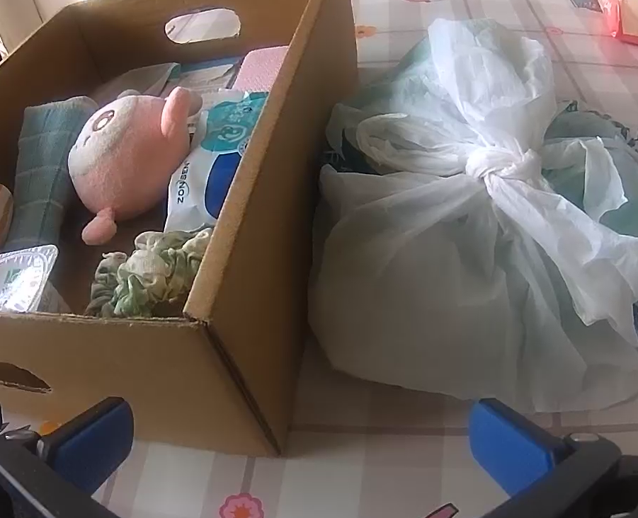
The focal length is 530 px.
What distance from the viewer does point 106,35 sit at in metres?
0.490

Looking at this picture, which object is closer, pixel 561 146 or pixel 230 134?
pixel 561 146

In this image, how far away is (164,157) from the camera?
336 mm

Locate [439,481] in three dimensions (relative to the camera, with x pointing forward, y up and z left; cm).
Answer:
(23.7, -10.7, -5.9)

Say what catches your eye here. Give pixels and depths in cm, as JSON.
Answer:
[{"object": "knotted white plastic bag", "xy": [490, 229], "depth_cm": 23.9}, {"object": "teal checked towel", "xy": [40, 174], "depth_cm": 35.1}, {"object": "cardboard box", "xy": [250, 300], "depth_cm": 20.7}, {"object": "white yoghurt tub", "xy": [13, 286], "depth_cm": 25.9}, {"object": "green scrunchie", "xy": [150, 272], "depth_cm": 26.1}, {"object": "blue wipes pack", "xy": [214, 166], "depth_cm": 33.5}]

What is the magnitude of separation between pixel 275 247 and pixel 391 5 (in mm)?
506

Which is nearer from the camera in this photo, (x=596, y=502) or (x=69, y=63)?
(x=596, y=502)

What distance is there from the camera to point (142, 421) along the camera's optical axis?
0.239 metres

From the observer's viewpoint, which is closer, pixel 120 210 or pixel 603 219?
pixel 603 219

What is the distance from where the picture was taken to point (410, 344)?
0.246m

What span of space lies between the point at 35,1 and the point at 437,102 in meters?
1.779

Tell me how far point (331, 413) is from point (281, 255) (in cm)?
8.9

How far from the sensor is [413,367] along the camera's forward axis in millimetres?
251

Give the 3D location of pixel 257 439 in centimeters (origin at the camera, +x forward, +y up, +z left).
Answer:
(23.8, -8.4, 2.8)

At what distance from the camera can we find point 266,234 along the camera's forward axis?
225mm

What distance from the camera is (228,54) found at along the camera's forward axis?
496mm

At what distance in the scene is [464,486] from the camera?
0.234 meters

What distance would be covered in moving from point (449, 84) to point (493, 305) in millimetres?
120
